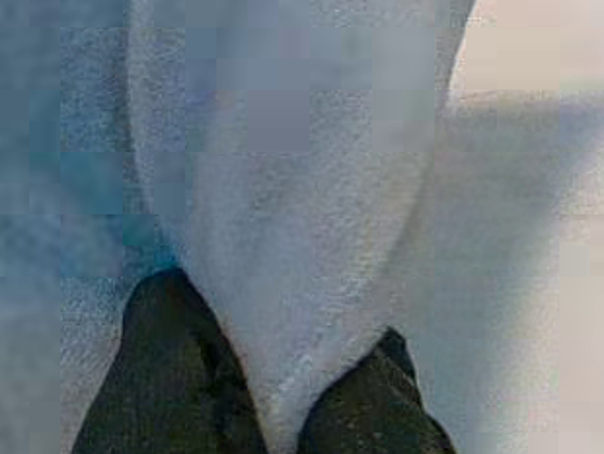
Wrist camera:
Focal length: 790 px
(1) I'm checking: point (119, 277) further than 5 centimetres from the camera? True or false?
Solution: true
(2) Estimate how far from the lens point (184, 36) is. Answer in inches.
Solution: 3.1 inches
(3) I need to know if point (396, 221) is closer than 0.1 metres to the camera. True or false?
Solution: true
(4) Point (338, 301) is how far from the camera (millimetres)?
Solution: 70 millimetres
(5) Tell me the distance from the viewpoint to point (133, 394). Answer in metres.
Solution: 0.068 metres
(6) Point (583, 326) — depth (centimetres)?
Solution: 27.9 centimetres
